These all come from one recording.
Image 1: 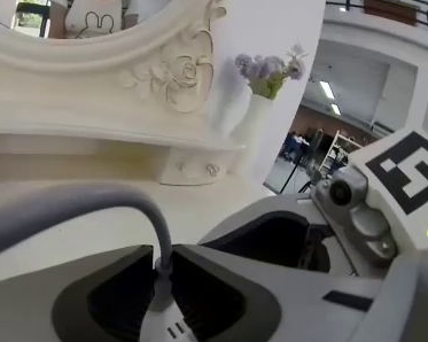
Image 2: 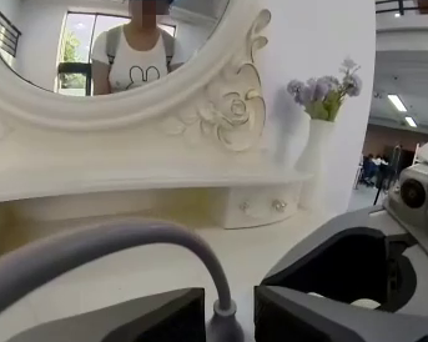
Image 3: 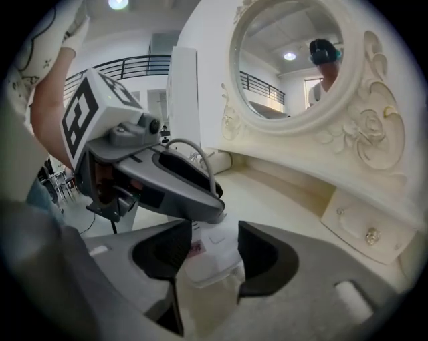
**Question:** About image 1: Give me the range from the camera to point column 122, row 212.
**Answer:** around 19.0 cm

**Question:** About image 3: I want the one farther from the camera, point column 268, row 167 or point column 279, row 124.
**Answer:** point column 268, row 167

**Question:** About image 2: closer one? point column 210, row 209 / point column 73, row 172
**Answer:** point column 73, row 172

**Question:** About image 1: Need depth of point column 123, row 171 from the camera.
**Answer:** around 26.4 cm

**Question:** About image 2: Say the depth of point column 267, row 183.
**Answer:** around 27.2 cm

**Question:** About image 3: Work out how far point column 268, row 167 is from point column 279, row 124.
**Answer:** around 15.4 cm

